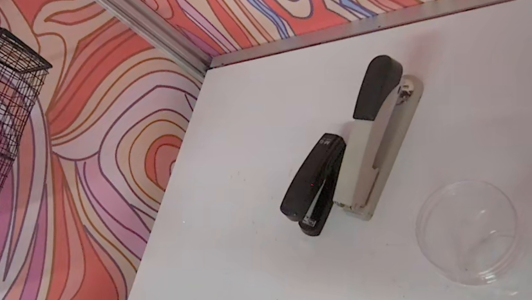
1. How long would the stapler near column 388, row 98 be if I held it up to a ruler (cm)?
About 14.9 cm.
